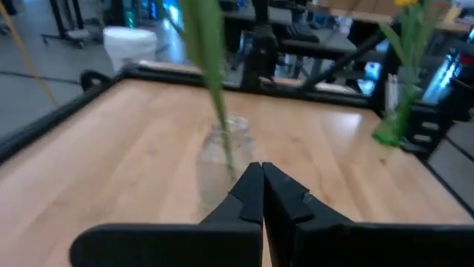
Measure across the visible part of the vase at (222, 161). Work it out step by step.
Real span ≈ 12.6 cm
Edges: (201, 201), (245, 118)
Span in the image = √((245 - 201)² + (201 - 118)²) = 94 px
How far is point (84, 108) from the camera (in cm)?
52.6
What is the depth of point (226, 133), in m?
0.271
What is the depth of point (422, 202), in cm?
39.2
